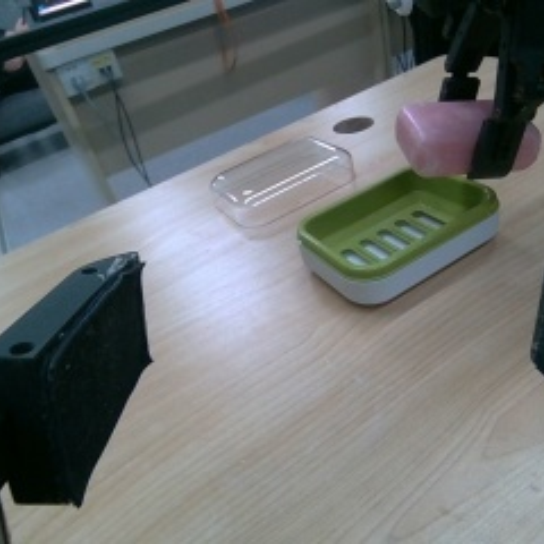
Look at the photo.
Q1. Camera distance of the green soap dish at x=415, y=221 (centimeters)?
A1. About 36.8 centimeters from the camera.

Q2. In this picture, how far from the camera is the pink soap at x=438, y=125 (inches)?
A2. 11.5 inches or so.

